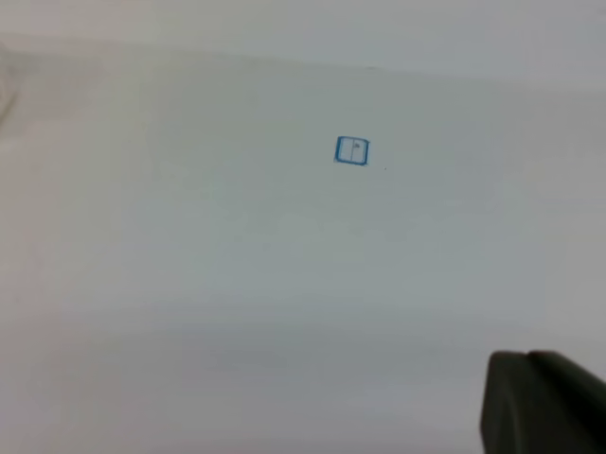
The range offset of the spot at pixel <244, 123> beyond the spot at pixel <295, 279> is eleven centimetres.
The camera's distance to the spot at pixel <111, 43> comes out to fifty-one centimetres.
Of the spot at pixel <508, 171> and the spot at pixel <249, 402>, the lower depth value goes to the spot at pixel <249, 402>.
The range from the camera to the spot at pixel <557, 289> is thirty-six centimetres.
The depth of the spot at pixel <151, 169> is thirty-nine centimetres.
